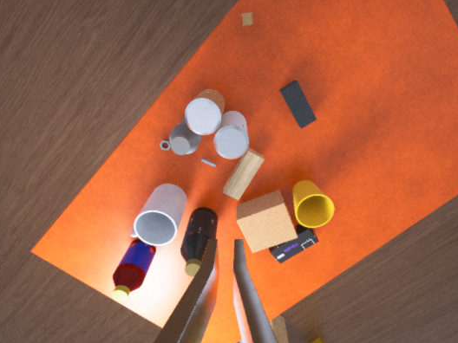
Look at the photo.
> How far does the bottle at x=198, y=237 sit to either side of the jaws?
Best guess: 7.6 cm left.
> How far does the block at x=297, y=104 sit to either side of the jaws?
Best guess: 10.7 cm right.
> How far does the driver bit at x=208, y=162 sit to either side of the jaws?
Best guess: 6.3 cm left.
> How far does the bottle at x=184, y=139 sit to either side of the jaws?
Best guess: 8.4 cm left.
> How far does the block at x=243, y=173 sit to either side of the jaws?
Best guess: 0.8 cm right.
> How far does the can at x=205, y=112 sit to either side of the jaws?
Best guess: 4.6 cm left.
